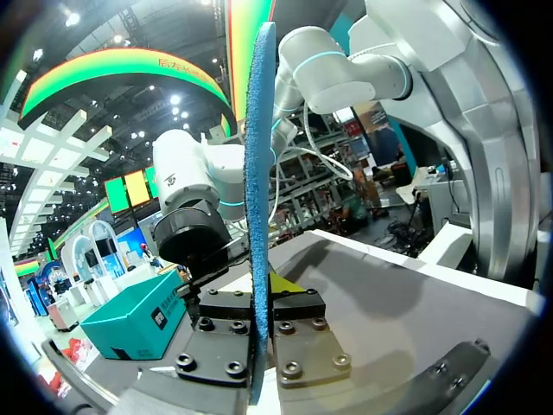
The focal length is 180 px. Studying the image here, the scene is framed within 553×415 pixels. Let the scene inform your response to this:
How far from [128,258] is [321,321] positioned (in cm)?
697.7

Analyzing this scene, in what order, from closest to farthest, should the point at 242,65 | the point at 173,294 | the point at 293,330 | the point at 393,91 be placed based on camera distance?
the point at 293,330
the point at 393,91
the point at 173,294
the point at 242,65

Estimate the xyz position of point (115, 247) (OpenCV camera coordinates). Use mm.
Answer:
(-5156, 1420, 4439)

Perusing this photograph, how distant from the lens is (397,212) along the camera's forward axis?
2.236 metres

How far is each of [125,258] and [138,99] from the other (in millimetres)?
5097

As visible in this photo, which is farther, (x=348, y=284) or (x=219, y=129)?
(x=219, y=129)

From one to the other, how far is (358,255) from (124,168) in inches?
312.87

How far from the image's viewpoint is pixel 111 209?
4.954m

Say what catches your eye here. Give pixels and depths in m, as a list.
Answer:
- insole [257,198]: 0.075 m

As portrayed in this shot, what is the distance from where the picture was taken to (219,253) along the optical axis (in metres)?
0.212

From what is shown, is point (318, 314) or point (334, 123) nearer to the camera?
point (318, 314)

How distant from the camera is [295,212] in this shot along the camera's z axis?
2.425 m

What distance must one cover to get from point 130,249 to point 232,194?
22.665 feet

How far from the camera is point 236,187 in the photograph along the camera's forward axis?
1.169ft

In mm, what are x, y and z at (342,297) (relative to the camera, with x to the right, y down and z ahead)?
(158, 197, 333)

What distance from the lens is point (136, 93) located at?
3.288m

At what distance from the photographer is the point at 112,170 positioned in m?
5.163

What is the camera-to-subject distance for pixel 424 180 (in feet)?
2.732
